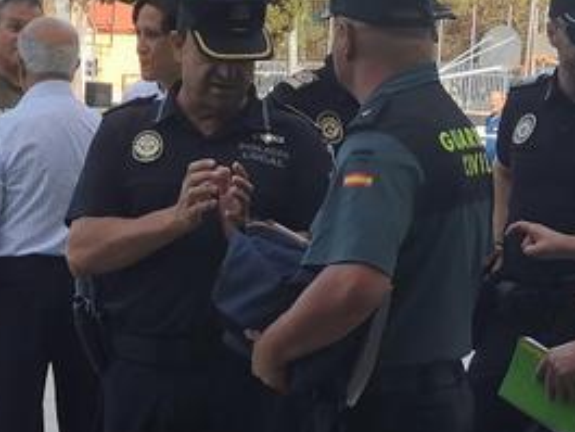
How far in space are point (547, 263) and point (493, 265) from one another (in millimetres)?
179

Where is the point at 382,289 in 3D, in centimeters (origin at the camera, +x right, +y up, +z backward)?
(19, -15, -345)

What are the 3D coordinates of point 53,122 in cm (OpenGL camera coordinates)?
(-78, 31, -575)

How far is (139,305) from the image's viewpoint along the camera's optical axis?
424 centimetres

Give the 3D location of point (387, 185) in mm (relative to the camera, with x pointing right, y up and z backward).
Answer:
(193, 58, -3481)

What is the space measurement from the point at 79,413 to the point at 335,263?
255 cm

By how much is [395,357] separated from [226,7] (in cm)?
100

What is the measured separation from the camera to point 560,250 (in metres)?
5.30

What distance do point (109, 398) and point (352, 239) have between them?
1146 mm

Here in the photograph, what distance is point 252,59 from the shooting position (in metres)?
4.13

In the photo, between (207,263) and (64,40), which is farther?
(64,40)

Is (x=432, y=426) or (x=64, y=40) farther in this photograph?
(x=64, y=40)

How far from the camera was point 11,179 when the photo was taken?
18.8 feet

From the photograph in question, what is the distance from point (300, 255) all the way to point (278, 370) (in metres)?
0.28

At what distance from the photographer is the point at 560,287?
543 centimetres

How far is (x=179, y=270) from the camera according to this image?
166 inches

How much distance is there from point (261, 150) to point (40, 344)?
1.73 metres

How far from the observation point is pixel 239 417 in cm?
425

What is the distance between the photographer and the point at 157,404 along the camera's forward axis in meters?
4.21

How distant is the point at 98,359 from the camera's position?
14.8ft
